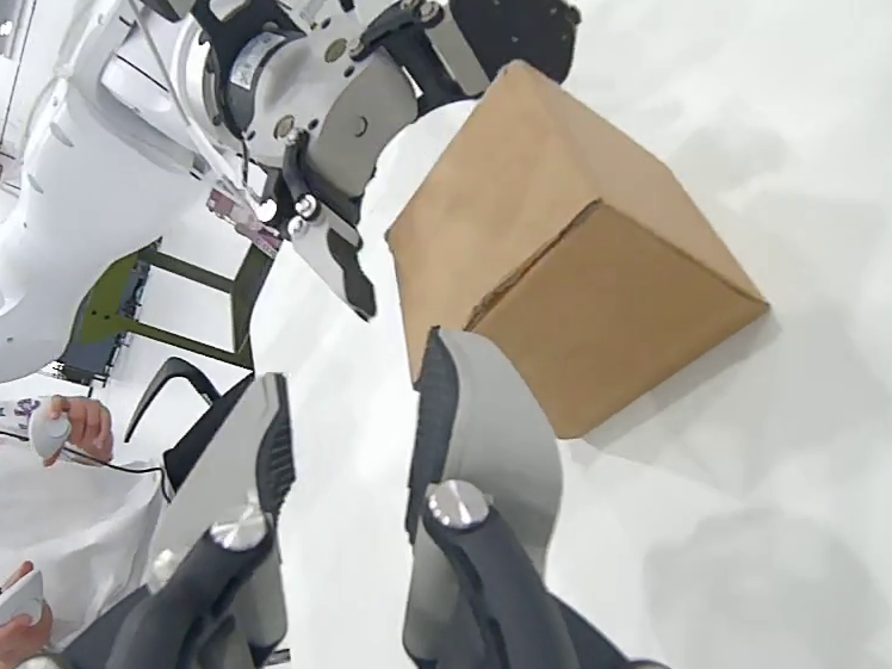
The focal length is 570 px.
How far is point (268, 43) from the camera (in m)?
0.263
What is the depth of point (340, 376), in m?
0.442
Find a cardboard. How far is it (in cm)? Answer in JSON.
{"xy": [547, 236], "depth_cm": 15.0}
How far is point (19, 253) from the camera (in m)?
0.406
